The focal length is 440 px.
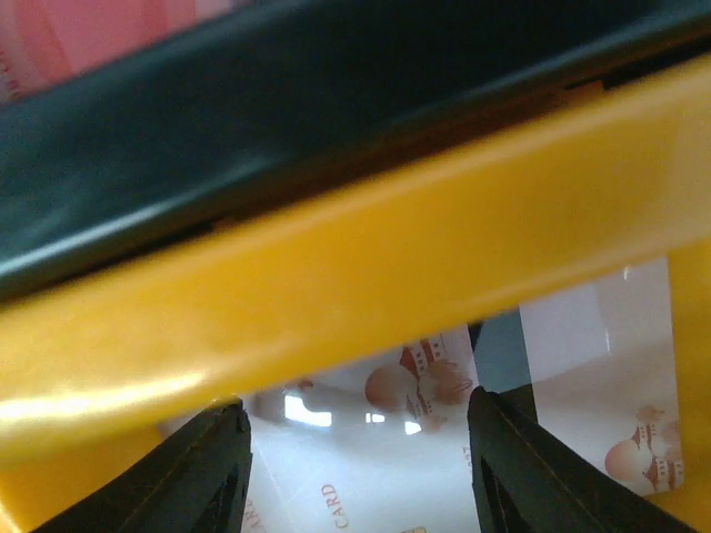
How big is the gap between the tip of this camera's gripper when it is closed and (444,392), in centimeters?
2.4

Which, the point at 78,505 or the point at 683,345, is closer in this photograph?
the point at 78,505

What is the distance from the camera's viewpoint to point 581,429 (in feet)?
0.360

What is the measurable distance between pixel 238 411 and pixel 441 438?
5.1cm

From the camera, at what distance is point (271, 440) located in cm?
11.0

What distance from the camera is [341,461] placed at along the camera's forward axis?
111 mm

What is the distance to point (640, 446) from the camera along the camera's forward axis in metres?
0.111

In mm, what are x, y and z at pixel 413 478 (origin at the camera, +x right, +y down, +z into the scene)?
(15, 55, 112)

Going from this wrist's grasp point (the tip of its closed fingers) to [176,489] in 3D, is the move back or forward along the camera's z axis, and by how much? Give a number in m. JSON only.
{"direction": "back", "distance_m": 0.033}

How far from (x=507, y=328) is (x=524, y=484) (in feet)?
0.133

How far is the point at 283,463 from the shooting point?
111 mm

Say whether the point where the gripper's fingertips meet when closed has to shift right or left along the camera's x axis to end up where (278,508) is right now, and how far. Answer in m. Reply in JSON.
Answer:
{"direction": "left", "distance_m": 0.021}

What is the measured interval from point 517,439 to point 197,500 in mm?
54

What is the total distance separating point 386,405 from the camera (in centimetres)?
10.8

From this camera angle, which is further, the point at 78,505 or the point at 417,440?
the point at 417,440

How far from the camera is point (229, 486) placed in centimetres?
8.7

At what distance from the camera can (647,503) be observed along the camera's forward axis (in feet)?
0.176

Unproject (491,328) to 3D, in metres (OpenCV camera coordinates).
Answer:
(0.032, 0.014, 0.103)

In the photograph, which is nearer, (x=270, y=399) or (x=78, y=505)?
(x=78, y=505)

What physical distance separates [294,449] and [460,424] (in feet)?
0.139

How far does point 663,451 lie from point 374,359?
0.260ft

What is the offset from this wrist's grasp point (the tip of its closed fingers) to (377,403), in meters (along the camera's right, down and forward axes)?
(0.004, 0.001, 0.012)

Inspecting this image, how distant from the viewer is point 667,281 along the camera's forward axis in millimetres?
101

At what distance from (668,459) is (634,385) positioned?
24 mm

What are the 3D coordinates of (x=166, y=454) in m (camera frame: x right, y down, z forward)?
(-0.030, 0.029, 0.067)
